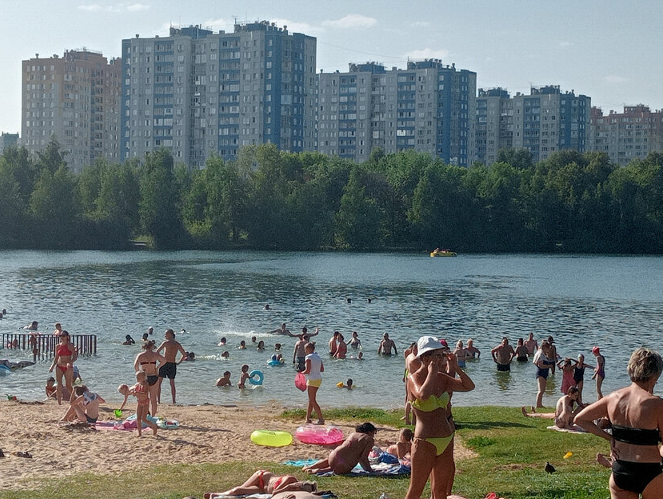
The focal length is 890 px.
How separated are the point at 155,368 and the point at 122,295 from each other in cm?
3670

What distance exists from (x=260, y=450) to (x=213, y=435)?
1.95 meters

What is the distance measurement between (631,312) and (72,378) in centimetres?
3485

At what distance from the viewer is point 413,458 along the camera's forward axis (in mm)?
8180

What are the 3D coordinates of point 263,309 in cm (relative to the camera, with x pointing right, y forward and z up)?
(-363, 4820, -320)

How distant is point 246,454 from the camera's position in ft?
51.9

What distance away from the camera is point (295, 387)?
26.6 metres

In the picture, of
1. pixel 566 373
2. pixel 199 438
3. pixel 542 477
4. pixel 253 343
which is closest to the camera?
pixel 542 477

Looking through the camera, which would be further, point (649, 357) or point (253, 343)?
point (253, 343)

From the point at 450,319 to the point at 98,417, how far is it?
27394mm

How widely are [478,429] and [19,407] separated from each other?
1104cm

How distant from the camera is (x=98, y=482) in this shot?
13804 millimetres

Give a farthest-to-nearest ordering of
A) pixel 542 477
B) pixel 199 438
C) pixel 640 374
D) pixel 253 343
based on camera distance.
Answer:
pixel 253 343
pixel 199 438
pixel 542 477
pixel 640 374

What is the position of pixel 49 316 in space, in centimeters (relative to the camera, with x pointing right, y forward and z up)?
(-1384, 4473, -327)

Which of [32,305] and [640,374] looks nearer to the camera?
[640,374]

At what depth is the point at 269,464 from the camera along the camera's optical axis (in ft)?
48.4

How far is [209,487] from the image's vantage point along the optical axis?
13098mm

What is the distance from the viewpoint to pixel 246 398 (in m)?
24.5

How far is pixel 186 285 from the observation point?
6109 cm

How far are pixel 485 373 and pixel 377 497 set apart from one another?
17763 mm

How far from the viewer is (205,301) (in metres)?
51.9

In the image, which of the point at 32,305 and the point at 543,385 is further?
the point at 32,305

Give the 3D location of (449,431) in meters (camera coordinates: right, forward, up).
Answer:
(1.09, 8.14, -1.67)
